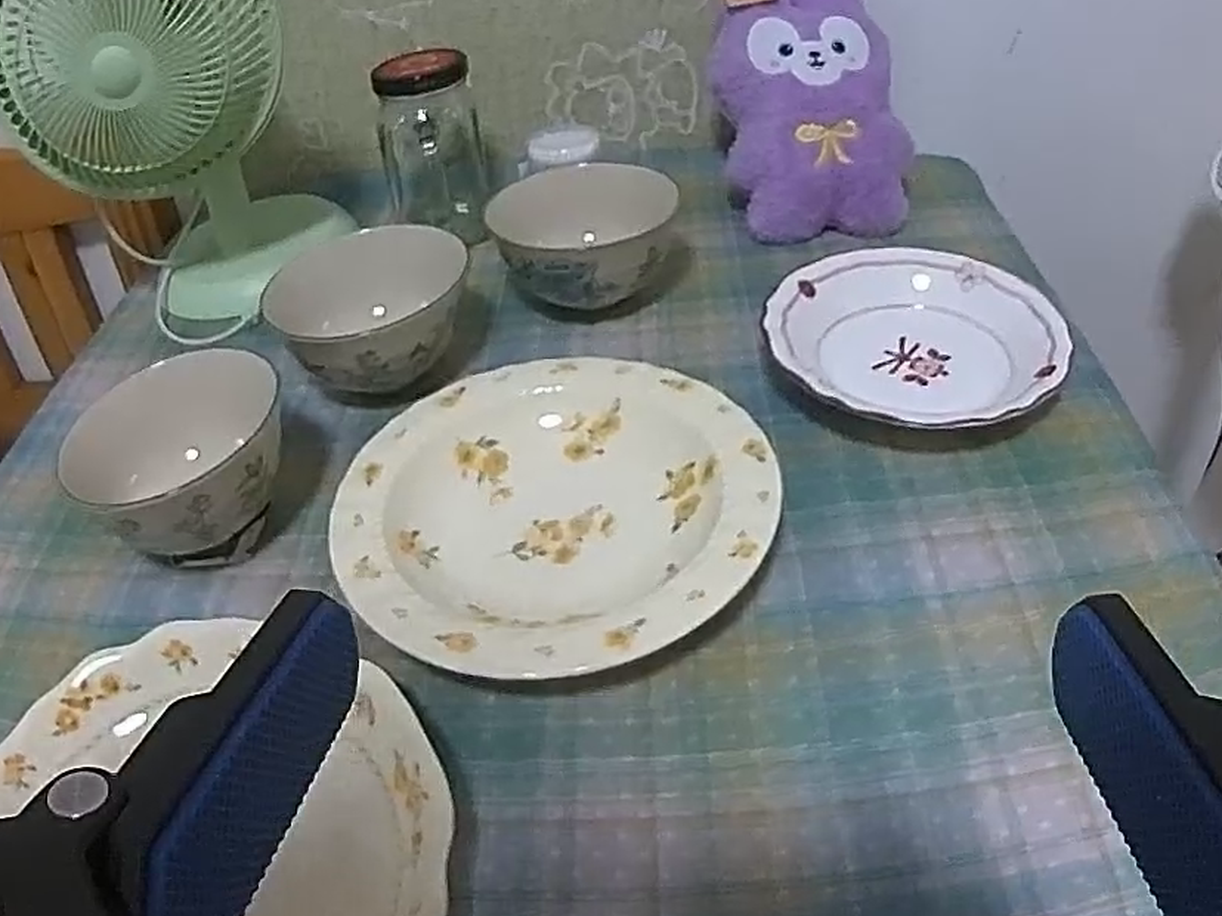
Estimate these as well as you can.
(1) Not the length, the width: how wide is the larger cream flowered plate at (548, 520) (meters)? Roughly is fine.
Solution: 0.20 meters.
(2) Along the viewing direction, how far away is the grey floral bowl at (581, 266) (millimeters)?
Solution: 529 millimeters.
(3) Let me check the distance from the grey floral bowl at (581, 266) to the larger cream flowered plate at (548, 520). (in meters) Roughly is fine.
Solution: 0.16 meters.
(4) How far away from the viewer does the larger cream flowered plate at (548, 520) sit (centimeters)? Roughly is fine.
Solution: 43 centimeters.
